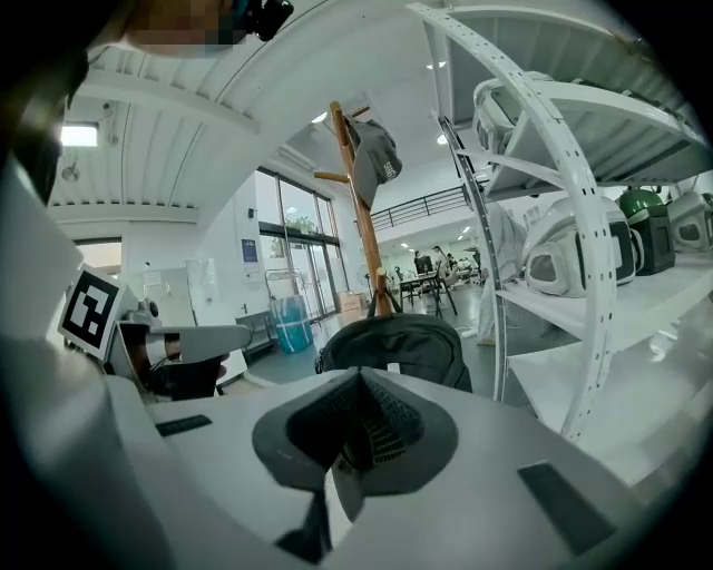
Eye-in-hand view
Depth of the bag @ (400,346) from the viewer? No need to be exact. It's about 1 foot away.
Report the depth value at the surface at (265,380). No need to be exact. 6 feet from the camera.
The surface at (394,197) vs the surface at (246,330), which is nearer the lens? The surface at (246,330) is closest.
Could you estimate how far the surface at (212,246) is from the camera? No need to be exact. The surface at (212,246) sits about 7 feet away.
